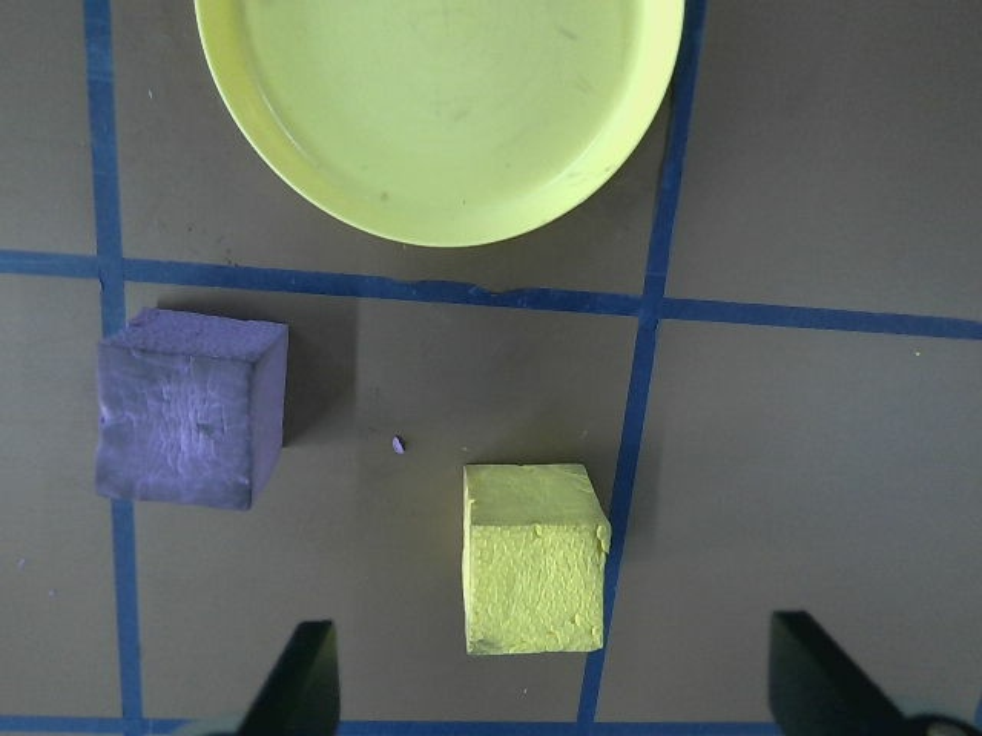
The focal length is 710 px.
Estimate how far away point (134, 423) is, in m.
0.263
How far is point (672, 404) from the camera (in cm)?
34.4
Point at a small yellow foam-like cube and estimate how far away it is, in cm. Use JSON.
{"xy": [534, 560], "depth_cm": 29.1}
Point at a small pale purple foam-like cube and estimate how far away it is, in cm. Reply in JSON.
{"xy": [187, 407], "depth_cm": 26.3}
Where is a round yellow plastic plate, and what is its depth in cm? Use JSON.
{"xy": [441, 108], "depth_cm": 29.4}
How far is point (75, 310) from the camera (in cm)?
30.6
